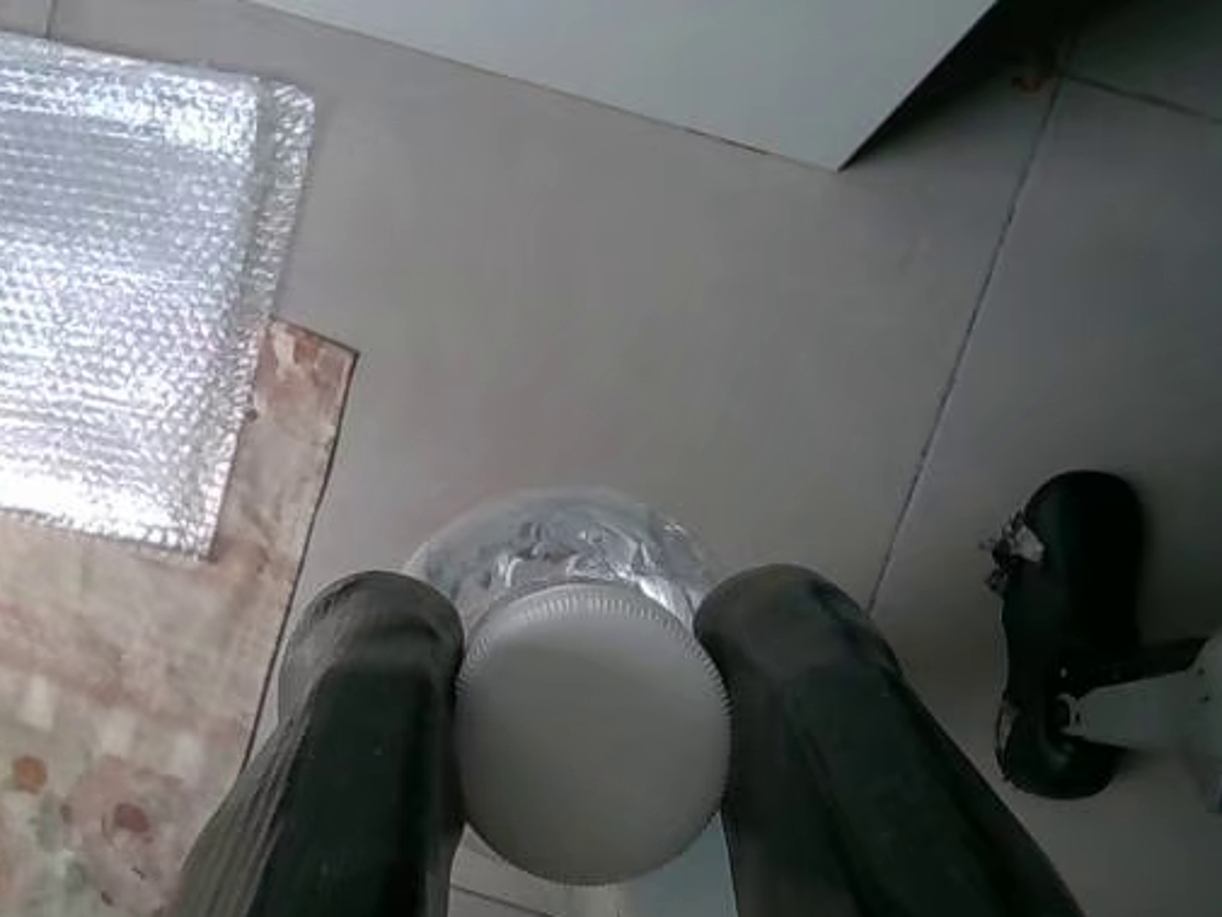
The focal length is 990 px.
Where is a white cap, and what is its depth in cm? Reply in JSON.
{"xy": [591, 724], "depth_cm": 8.7}
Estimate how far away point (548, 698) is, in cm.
8.7
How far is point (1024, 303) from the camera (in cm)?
59.5
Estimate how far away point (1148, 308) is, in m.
0.594
